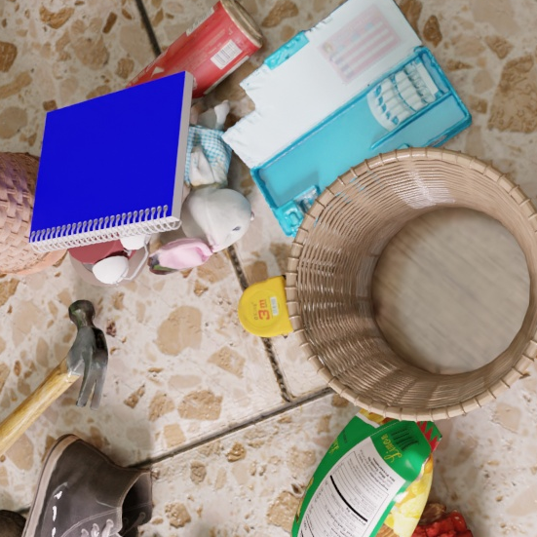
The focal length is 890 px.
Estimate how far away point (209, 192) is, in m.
0.94
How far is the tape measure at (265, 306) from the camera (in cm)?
97.9
